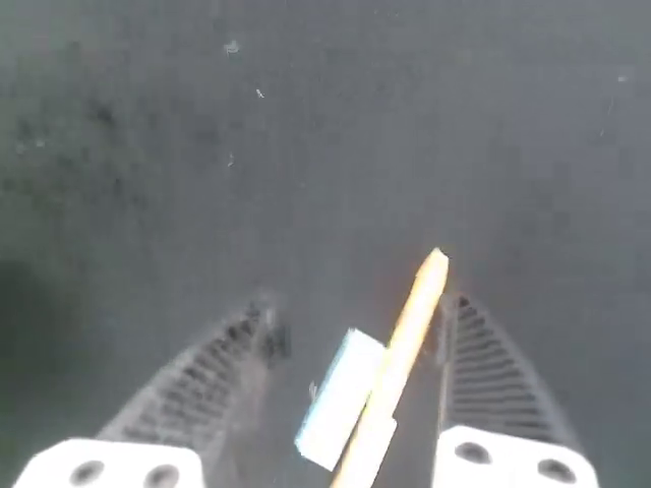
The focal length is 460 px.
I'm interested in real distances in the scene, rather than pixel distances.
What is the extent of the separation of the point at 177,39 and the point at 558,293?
24.8 centimetres

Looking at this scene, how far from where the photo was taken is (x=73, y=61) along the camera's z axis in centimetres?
23.3

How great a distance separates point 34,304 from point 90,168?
0.068 m

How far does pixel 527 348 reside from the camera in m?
0.245

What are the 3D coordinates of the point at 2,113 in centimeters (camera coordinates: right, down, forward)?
(-16.1, -6.4, 22.2)

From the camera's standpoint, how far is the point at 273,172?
24.0 cm

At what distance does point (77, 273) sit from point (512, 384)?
0.196 metres

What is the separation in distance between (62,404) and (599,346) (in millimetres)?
270

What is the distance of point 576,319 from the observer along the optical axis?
0.831 feet

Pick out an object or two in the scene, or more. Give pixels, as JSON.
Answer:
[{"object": "orange pencil", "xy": [407, 327]}]

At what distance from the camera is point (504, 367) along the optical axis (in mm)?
99

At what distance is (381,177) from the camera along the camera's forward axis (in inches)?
9.82

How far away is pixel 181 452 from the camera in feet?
0.248

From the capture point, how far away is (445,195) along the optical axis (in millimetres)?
253

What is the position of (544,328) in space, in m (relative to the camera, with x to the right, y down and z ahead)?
(0.113, 0.046, 0.249)
